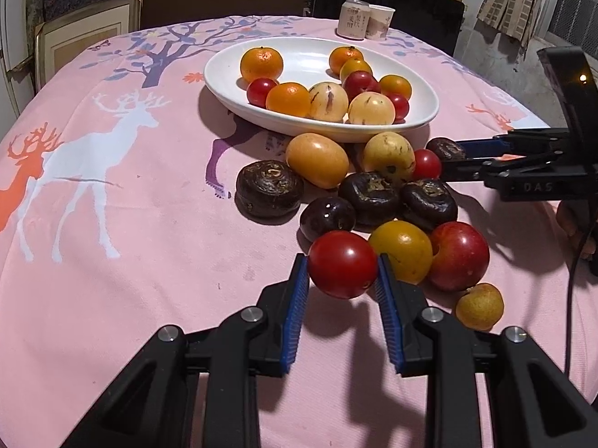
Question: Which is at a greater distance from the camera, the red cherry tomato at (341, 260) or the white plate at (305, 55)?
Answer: the white plate

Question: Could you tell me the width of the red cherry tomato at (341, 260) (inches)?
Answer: around 1.2 in

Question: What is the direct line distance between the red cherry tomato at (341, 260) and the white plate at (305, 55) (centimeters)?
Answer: around 34.1 cm

